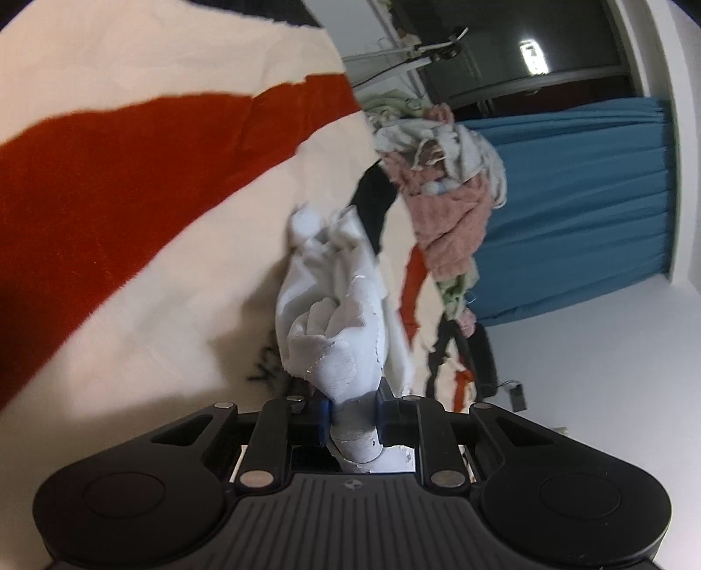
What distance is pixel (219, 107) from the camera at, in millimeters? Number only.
191

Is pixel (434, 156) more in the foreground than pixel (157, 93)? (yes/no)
no

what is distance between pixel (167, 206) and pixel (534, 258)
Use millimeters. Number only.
2130

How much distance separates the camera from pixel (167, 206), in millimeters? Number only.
138

